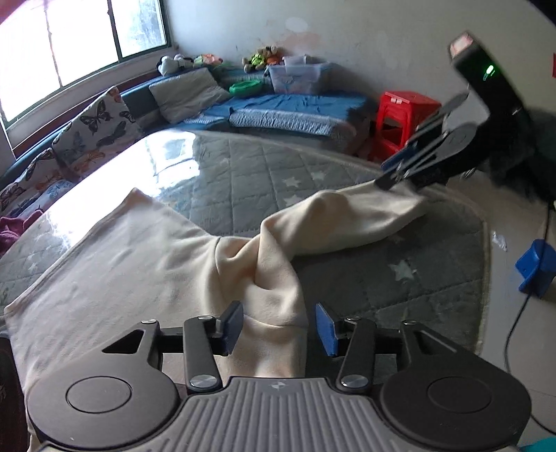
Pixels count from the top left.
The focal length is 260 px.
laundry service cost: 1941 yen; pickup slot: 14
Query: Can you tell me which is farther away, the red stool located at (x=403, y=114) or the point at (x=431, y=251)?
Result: The red stool located at (x=403, y=114) sits farther back.
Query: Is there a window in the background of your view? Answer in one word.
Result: Yes
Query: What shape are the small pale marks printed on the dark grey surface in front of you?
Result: Stars
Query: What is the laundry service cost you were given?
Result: 1941 yen
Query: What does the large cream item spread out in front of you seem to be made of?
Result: Soft fabric
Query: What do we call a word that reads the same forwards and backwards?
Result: A word that reads the same in both directions is called a palindrome.
